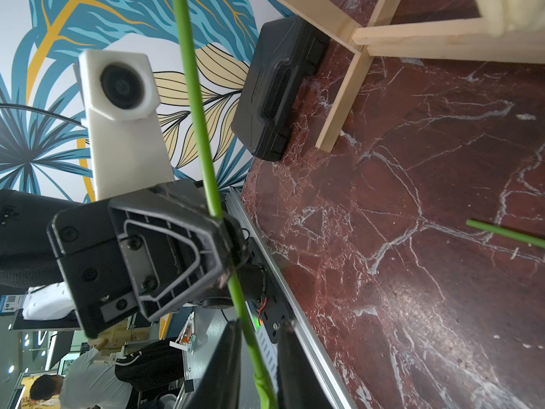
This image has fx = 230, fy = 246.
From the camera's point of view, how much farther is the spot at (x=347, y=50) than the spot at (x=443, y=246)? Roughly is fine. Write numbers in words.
Fourteen centimetres.
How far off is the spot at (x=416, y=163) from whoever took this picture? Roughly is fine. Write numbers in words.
Twenty-six centimetres.
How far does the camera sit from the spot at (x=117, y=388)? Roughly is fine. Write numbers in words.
One hundred ninety-six centimetres.
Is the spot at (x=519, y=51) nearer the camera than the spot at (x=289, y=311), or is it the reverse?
The spot at (x=519, y=51).
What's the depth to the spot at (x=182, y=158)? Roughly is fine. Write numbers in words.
Fifty-eight centimetres.
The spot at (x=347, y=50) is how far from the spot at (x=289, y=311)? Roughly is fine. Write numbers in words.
Forty centimetres.
